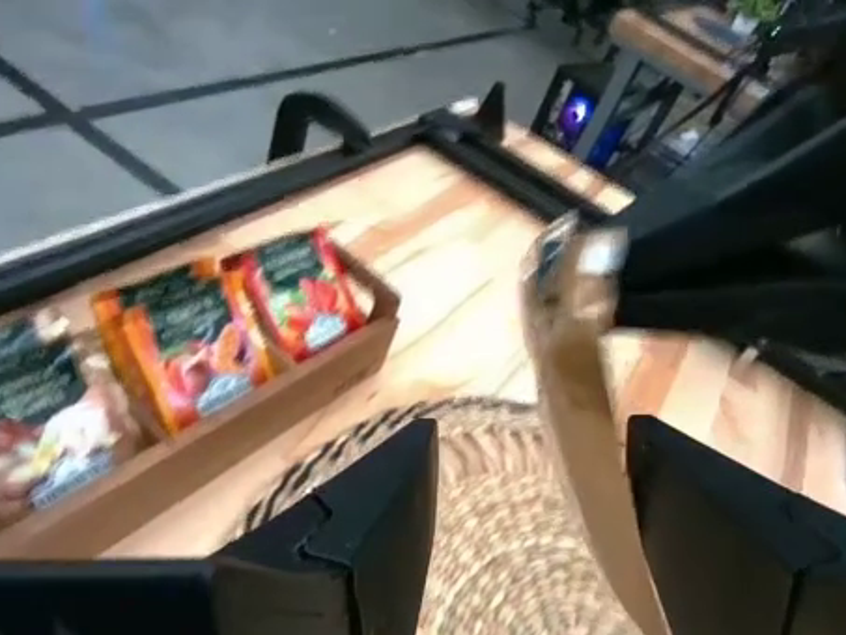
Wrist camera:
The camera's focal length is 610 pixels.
The packet at (288, 271) — how far ahead of the fingertips along the approach axis? 25.2 cm
Would the gripper have to move left or right to meet the packet at (288, 271)? Left
